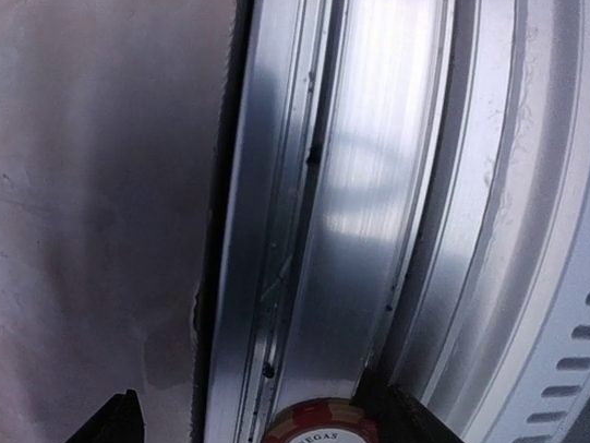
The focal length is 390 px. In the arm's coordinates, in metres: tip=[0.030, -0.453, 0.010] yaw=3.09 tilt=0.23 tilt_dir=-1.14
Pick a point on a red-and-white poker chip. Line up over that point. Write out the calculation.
Red-and-white poker chip: at (322, 440)
Spot straight below the gripper: (260, 401)
Gap right in the image ~ 0.018 m
Gap up in the image ~ -0.010 m
Image right, in the arm's axes = (cos(yaw), sin(yaw)) = (cos(3.09), sin(3.09)) = (-0.999, 0.052)
Image up, in the arm's axes = (-sin(yaw), cos(yaw)) = (-0.052, -0.999)
Move = gap right * image right + gap up * image up = 0.018 * (-0.999, 0.052) + (-0.010) * (-0.052, -0.999) = (-0.017, 0.011) m
New position = tip + move = (0.030, -0.453) + (-0.017, 0.011) = (0.013, -0.442) m
Length of the move = sqrt((-0.017)**2 + 0.011**2) = 0.02025 m
Lined up before moving (within 0.02 m)? 0.02025 >= 0.02, so no
